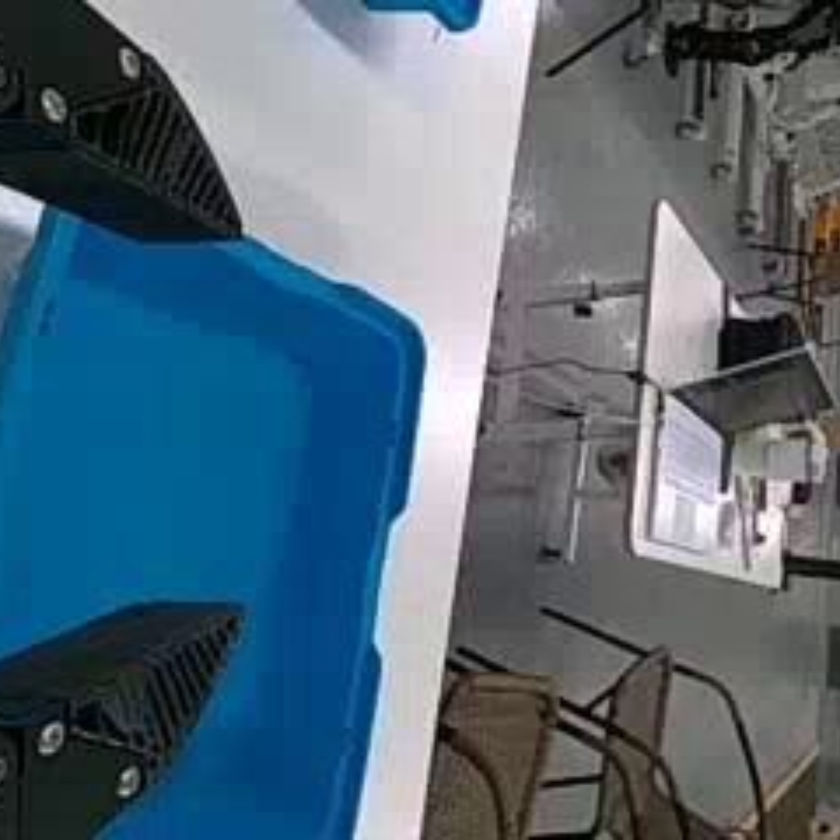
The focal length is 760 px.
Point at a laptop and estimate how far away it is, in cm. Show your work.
Position in the image: (768, 393)
Edge pixels: (652, 533), (784, 352)
Size in pixels = sqrt((784 - 652)**2 + (533 - 352)**2) = 224 px
Actual size ~ 35.5 cm
Depth = focal length * actual size / size in pixels = 760 * 35.5 / 224 = 120.4 cm
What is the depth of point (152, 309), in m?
0.40
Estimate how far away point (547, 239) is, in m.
2.42
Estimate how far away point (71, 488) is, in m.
0.36
